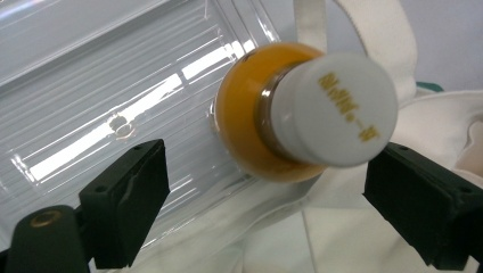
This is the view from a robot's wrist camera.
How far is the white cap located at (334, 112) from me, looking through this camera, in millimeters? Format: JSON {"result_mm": 60}
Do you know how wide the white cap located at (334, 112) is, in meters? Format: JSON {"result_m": 0.03}
